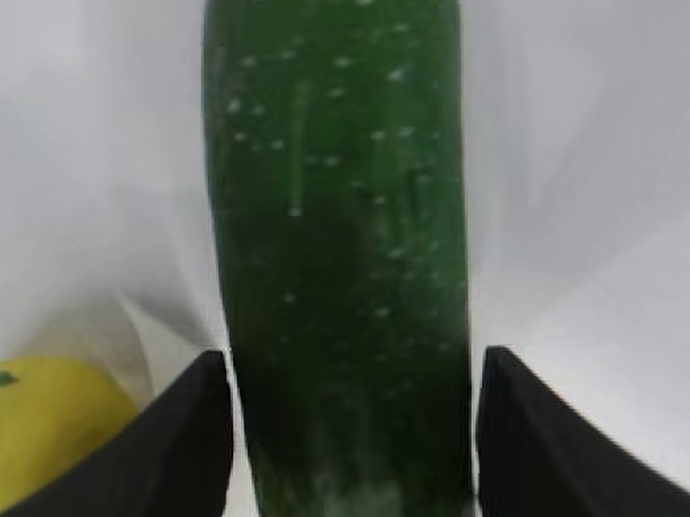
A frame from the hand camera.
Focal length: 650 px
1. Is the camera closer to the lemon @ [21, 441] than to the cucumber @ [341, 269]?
No.
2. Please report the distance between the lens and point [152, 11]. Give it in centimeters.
About 12.8 cm.
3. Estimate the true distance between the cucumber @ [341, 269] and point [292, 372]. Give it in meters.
It's about 0.018 m.
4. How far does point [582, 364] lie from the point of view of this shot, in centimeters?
14.3 cm or so.
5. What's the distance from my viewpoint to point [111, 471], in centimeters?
The camera is 8.1 cm from point [111, 471].
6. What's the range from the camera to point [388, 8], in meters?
0.083 m.
